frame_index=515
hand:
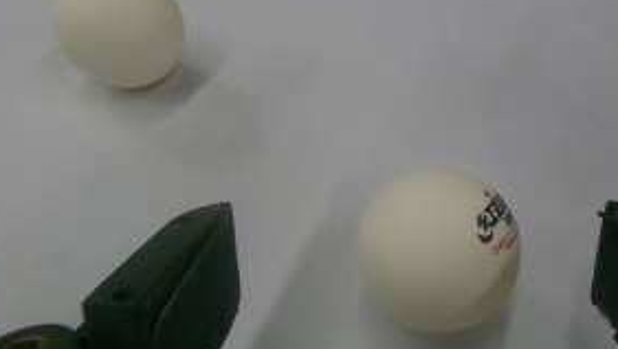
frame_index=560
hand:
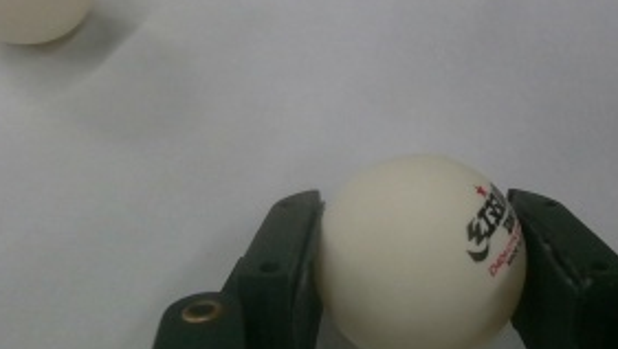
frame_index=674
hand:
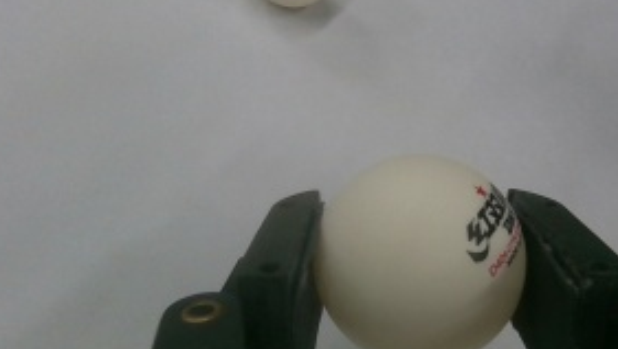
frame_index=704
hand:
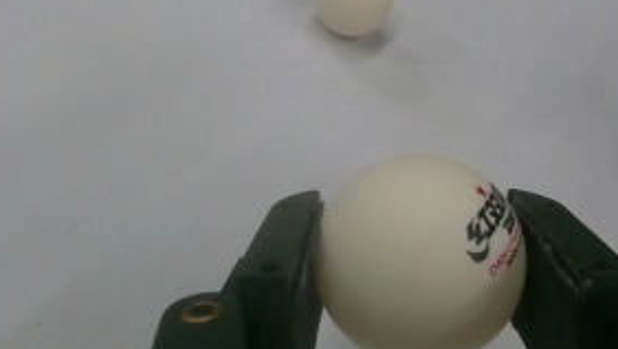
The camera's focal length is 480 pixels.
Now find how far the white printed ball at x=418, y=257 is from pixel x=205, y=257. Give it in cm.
11.9
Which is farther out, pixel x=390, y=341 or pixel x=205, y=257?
pixel x=205, y=257
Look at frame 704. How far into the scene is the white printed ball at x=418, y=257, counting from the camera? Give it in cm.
6.0
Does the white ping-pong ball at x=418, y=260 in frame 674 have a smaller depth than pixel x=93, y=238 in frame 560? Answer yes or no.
yes
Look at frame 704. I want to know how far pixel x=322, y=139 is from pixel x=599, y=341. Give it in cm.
15.3
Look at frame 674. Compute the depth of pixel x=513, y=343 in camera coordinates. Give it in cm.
15.1
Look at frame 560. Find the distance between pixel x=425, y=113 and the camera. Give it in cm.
14.3
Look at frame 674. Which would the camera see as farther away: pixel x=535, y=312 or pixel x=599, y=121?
pixel x=599, y=121
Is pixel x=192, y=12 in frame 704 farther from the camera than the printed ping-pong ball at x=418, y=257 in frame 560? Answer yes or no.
yes
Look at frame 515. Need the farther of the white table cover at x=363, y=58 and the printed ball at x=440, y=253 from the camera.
white table cover
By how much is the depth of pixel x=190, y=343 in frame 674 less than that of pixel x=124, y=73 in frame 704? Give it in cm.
14.8
